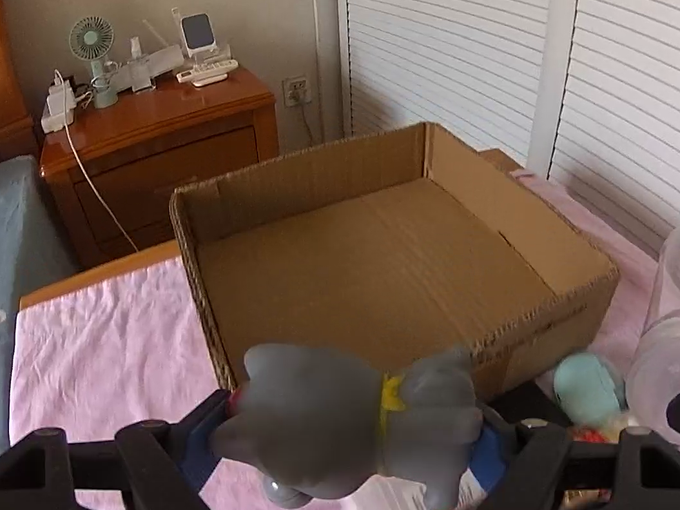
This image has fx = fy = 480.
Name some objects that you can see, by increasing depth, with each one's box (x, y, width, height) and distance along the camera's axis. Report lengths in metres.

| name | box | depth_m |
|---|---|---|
| light teal ball | [554, 352, 71, 75] | 0.272 |
| brown cardboard box | [171, 124, 447, 274] | 0.389 |
| wooden nightstand | [40, 68, 238, 199] | 0.802 |
| small green fan | [69, 15, 48, 93] | 0.809 |
| white power strip | [41, 81, 35, 53] | 0.823 |

